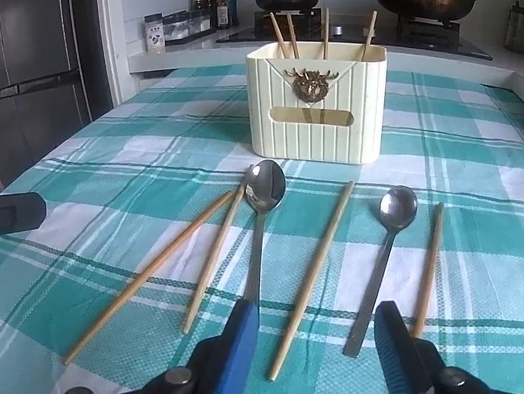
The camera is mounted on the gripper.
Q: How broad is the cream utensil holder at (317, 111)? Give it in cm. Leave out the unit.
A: 15.8
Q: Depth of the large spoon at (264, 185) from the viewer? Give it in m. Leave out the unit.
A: 0.354
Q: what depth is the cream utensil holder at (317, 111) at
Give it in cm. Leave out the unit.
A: 38.7
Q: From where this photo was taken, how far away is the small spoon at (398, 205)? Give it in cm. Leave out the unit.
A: 32.4
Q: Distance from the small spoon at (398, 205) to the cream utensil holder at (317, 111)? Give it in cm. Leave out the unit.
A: 14.6
